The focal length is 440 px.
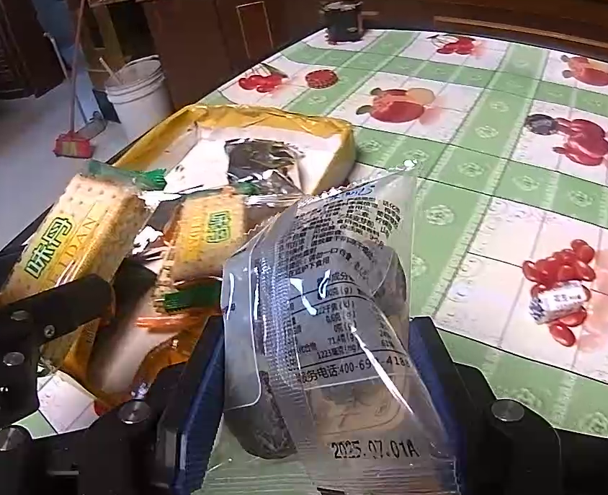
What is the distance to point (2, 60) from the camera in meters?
2.97

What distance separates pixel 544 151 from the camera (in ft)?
1.21

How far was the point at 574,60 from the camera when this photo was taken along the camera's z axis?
488 millimetres

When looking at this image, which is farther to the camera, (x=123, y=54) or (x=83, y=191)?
(x=123, y=54)

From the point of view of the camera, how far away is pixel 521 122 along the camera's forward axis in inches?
16.13

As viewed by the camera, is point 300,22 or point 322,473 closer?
point 322,473

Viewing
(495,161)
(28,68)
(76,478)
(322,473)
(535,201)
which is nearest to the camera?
(76,478)

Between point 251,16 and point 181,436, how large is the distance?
63.77 inches

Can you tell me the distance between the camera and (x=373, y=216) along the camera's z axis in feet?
0.37

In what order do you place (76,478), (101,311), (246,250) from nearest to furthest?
(76,478) < (246,250) < (101,311)

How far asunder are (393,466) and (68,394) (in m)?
0.27

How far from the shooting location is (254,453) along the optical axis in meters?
0.10

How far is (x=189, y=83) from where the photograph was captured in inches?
67.52

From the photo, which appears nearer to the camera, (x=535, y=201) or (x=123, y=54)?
(x=535, y=201)

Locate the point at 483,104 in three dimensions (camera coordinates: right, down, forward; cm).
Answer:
(19.7, -15.4, 44.2)

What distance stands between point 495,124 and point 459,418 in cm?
40.5

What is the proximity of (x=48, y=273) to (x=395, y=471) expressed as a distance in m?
0.17

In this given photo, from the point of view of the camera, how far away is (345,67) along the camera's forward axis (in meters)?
0.56

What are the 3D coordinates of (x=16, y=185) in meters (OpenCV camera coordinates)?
(-1.600, -0.308, 2.071)

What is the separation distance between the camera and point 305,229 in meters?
0.12

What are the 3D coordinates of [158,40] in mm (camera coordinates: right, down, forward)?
(-622, -855, 1649)

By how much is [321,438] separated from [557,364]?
203mm

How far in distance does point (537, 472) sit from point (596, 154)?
0.40 meters
